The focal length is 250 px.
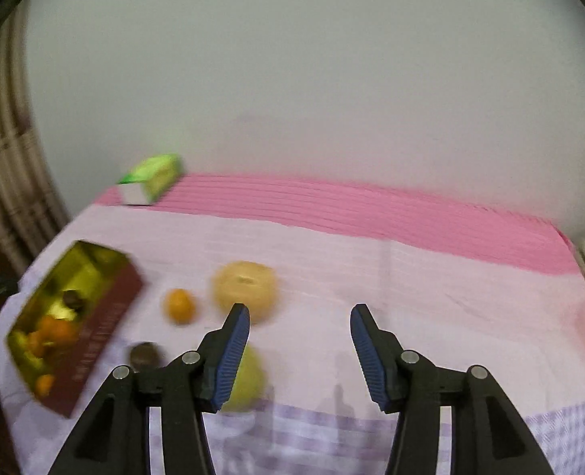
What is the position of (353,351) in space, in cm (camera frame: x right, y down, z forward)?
(6.1, 11.4, 22.3)

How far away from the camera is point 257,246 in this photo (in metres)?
0.347

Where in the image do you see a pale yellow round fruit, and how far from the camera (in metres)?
(245, 287), 0.235 metres

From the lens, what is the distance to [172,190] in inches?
19.48

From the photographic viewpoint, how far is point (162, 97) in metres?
0.428

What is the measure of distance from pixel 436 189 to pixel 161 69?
61.7cm

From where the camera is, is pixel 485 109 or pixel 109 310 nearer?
pixel 109 310

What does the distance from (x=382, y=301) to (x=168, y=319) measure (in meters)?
0.251

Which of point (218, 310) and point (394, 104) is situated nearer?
point (218, 310)

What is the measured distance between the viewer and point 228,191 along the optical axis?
47.1 centimetres

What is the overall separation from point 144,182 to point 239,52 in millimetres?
306

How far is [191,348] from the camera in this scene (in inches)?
8.95

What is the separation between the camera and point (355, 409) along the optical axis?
0.583 feet

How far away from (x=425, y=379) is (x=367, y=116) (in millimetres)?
414

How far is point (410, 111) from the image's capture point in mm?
347

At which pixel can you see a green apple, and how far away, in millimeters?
[247,379], 157 millimeters

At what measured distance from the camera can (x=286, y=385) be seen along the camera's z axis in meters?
0.200

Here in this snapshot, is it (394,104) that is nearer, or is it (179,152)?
(394,104)

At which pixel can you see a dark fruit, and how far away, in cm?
[144, 355], 19.2 cm

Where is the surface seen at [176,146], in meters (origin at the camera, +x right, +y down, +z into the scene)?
(-0.269, -0.213, 0.502)
